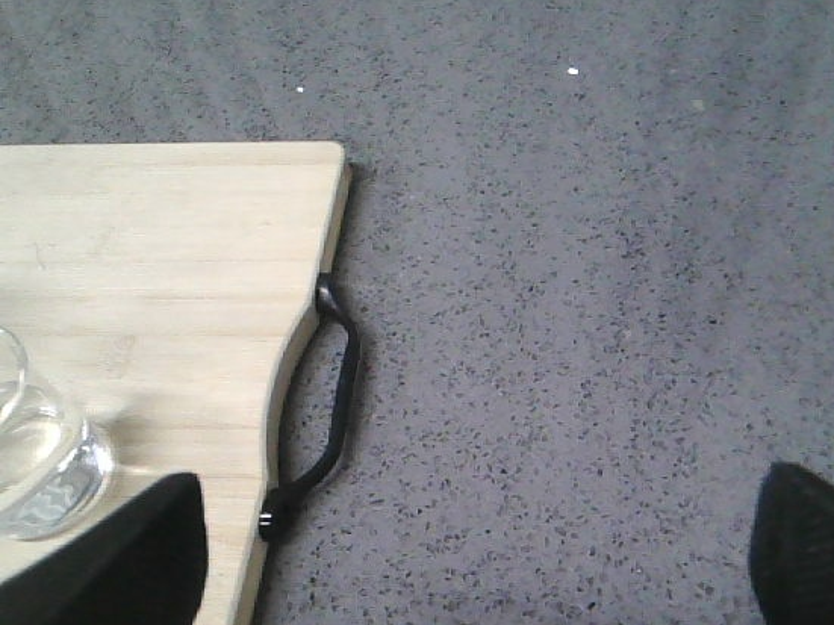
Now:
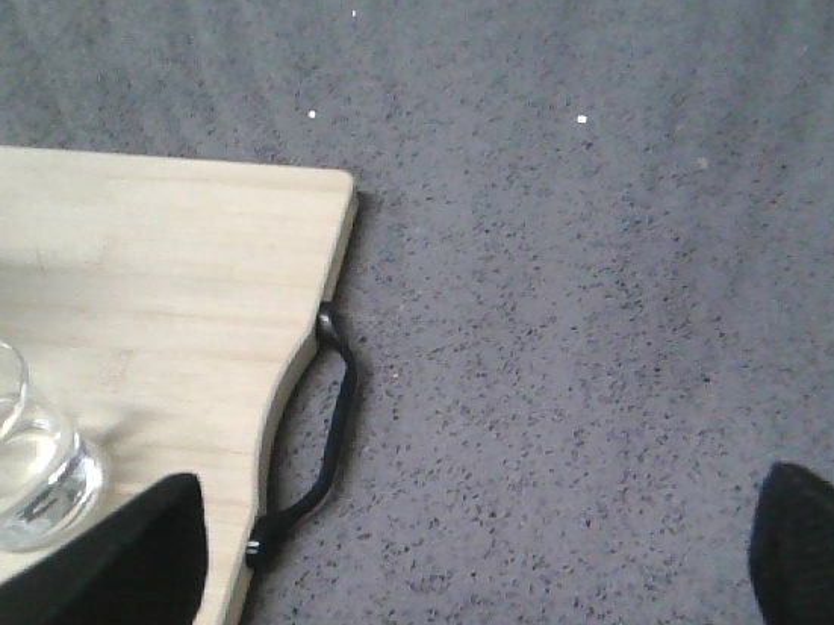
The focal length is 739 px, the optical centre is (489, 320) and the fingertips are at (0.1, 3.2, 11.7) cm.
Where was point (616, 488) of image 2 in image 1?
[627, 436]
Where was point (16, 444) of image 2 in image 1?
[22, 433]
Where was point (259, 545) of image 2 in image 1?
[272, 517]
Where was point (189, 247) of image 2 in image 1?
[185, 230]
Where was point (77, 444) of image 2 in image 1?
[86, 430]
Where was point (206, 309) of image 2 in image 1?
[205, 290]
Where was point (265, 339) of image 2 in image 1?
[265, 315]
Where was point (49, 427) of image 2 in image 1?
[54, 414]
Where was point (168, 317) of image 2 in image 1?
[168, 300]
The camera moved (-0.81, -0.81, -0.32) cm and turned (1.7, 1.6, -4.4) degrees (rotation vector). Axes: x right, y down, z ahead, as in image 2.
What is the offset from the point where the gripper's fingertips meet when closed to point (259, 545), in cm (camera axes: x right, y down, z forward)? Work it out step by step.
Match in image 1: (272, 517)
Lens distortion: small
Corrected for the turn = (272, 517) rotated by (-1.7, -1.6, 4.4) degrees = (232, 524)
Disparity in x = 232 - 259 = -27 px
Pixels from centre = 232 - 489 = -257 px
Depth = (focal length * move right - pixels from centre * move ahead) / disparity = (739 * (-0.81) - (-257) * (-0.32)) / (-27) = (-598.59 - 82.24) / (-27) = -680.83 / (-27) = 25.2 cm
Right of the camera = (x - centre x) * depth / focal length = (259 - 489) * 25.2 / 739 = -7.8 cm
Down from the camera = (y - centre y) * depth / focal length = (545 - 320) * 25.2 / 739 = 7.7 cm
From the fingertips = (right, down, depth) - fingertips = (-7.8, 7.7, 25.2) - (0.1, 3.2, 11.7) = (-7.9, 4.5, 13.5) cm
Would the fingertips close on that exact spot? no
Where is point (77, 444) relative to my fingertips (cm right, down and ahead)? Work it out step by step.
Match in image 1: (86, 430)
Lens distortion: small
Corrected for the turn = (86, 430) rotated by (-1.7, -1.6, 4.4) degrees = (49, 422)
Disparity in x = 49 - 77 = -28 px
Pixels from centre = 49 - 489 = -440 px
Depth = (focal length * move right - pixels from centre * move ahead) / disparity = (739 * (-0.81) - (-440) * (-0.32)) / (-28) = (-598.59 - 140.8) / (-28) = -739.39 / (-28) = 26.4 cm
Right of the camera ~ -14.5 cm
Down from the camera ~ 4.4 cm
From the fingertips = (right, down, depth) - fingertips = (-14.5, 4.4, 26.4) - (0.1, 3.2, 11.7) = (-14.6, 1.2, 14.7) cm
Would the fingertips close on that exact spot? no
